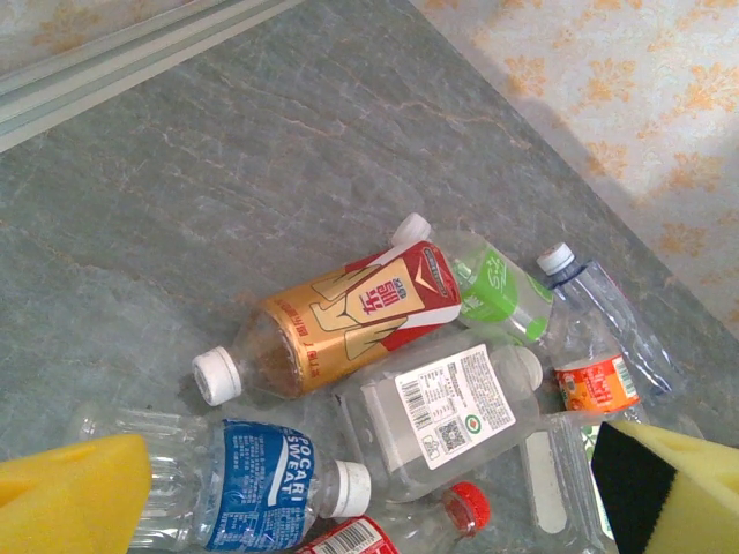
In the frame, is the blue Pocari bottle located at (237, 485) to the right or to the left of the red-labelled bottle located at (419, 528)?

Left

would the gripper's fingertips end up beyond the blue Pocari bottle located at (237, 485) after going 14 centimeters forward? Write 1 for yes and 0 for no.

1

